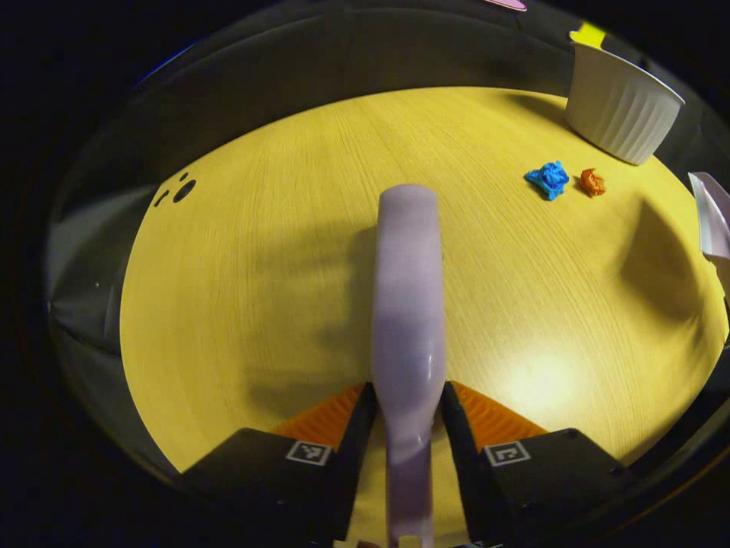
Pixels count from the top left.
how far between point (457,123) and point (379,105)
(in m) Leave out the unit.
0.137
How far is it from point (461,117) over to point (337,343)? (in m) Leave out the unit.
0.364
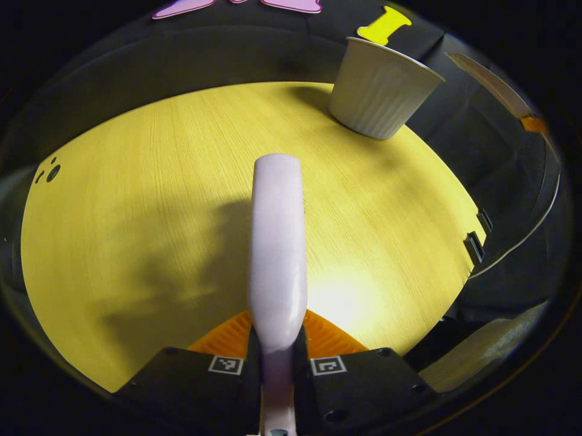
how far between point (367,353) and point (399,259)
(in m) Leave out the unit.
0.167
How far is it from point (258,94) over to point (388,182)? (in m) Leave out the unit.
0.292
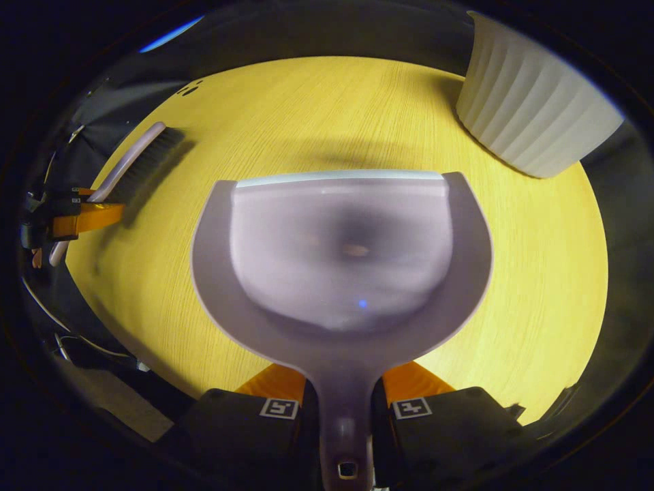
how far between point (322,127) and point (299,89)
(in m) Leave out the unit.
0.137
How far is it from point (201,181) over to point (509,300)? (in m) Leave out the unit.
0.338
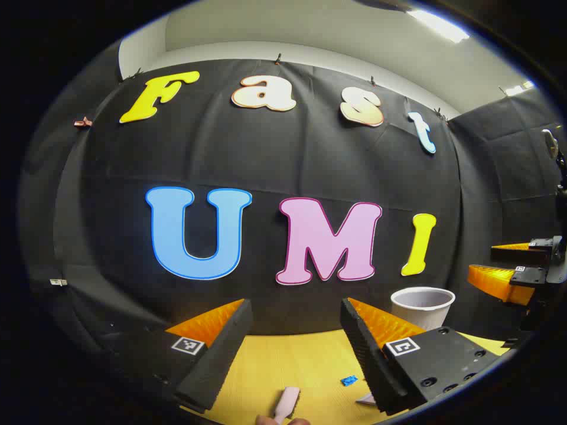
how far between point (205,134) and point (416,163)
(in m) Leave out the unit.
0.761
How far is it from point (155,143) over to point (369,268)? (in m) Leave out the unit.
0.823
